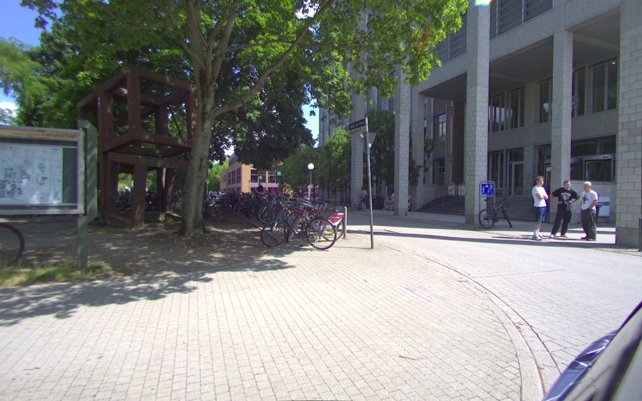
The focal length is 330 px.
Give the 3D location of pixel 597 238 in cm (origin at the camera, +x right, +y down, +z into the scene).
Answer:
(843, 122, 998)

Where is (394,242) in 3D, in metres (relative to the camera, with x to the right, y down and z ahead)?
(2.02, 1.13, 8.60)

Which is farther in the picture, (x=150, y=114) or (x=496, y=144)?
(x=496, y=144)

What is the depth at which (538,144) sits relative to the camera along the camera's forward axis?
22.7 metres

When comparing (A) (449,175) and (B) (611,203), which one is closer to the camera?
(B) (611,203)

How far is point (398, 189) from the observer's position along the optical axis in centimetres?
1890

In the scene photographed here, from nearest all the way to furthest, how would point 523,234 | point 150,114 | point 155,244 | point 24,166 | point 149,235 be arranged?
point 24,166 → point 155,244 → point 149,235 → point 523,234 → point 150,114

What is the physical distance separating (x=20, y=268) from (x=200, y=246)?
290cm

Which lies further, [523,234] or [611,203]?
[611,203]

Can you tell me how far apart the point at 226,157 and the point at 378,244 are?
55.2 feet

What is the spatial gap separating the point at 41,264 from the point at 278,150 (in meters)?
13.2

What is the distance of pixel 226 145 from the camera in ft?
74.0

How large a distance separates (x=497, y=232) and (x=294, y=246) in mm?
7918

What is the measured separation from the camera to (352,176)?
951 inches

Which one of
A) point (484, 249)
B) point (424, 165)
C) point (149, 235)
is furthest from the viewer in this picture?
point (424, 165)

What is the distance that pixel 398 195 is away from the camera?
1892 cm

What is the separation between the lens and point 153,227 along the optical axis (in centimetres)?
996

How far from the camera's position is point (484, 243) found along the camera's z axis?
9086 millimetres

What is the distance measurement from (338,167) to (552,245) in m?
23.6

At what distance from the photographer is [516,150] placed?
92.7 feet

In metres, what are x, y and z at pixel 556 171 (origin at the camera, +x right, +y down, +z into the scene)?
(11.54, -1.17, 15.96)

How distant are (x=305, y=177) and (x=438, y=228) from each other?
33147mm

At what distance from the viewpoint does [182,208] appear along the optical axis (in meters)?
7.72
